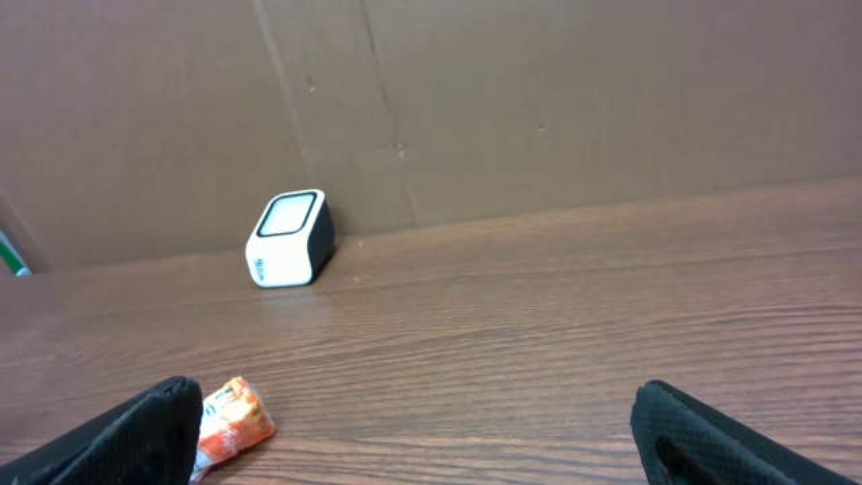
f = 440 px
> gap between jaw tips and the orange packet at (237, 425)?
27.6 cm, roughly.
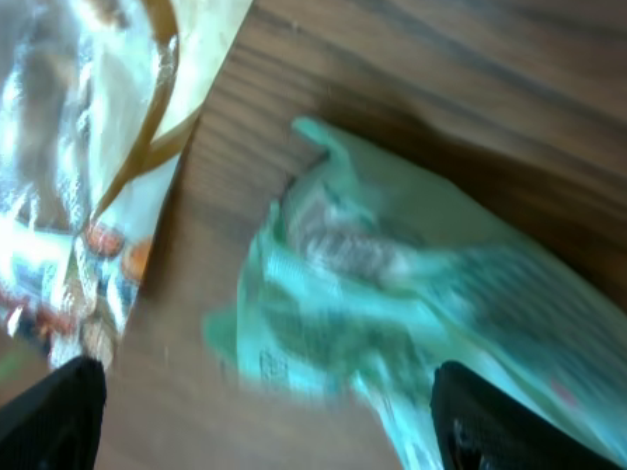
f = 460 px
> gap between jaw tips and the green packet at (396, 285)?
3.4 cm, roughly.
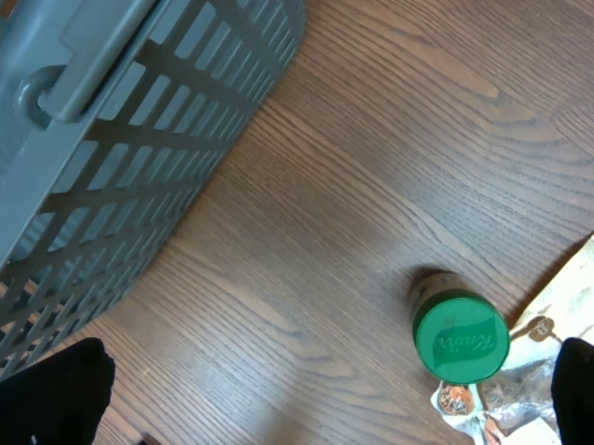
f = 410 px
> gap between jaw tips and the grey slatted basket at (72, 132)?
11.3 cm, roughly.
